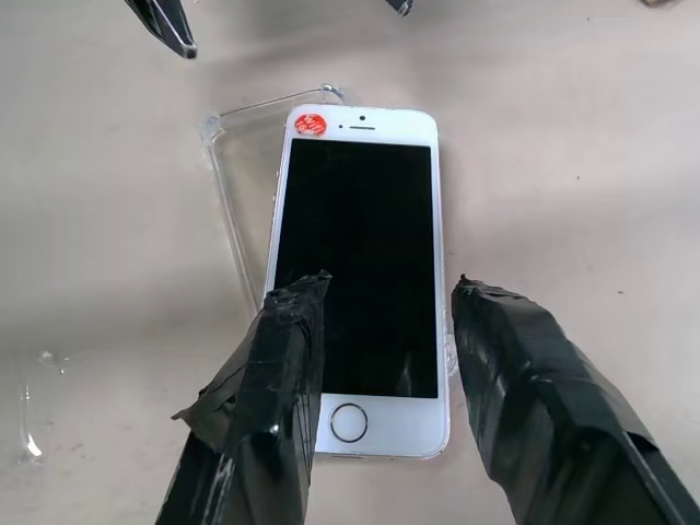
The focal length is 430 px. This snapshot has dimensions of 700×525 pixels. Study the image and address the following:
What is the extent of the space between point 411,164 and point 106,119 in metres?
0.12

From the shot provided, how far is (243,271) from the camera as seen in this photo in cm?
15.1

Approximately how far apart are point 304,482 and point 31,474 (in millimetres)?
106

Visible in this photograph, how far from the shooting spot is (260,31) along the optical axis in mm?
193

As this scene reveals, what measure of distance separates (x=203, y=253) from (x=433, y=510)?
4.28 inches

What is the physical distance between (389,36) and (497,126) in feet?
0.21

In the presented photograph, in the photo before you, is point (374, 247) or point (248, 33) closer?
point (374, 247)

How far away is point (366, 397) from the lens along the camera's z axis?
0.412 feet

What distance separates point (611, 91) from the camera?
180 millimetres

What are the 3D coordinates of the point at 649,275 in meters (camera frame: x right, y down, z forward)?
(0.106, 0.005, 0.149)

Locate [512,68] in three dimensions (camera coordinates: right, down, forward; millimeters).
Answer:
(72, -83, 184)

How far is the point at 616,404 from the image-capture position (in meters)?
0.06

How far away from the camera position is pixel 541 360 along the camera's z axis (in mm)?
65

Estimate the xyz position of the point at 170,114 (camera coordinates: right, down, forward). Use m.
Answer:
(-0.071, -0.060, 0.175)

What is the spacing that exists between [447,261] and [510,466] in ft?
0.30

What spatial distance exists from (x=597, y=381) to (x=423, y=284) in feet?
0.24

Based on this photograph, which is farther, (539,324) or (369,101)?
(369,101)

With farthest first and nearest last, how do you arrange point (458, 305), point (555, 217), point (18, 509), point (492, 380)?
point (555, 217) → point (18, 509) → point (458, 305) → point (492, 380)

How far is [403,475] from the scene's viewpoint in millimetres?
123

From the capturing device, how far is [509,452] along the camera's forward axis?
0.223ft

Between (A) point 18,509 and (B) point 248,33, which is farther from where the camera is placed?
(B) point 248,33

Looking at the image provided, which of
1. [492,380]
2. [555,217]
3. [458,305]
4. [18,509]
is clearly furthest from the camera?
[555,217]

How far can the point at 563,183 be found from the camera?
0.16 meters
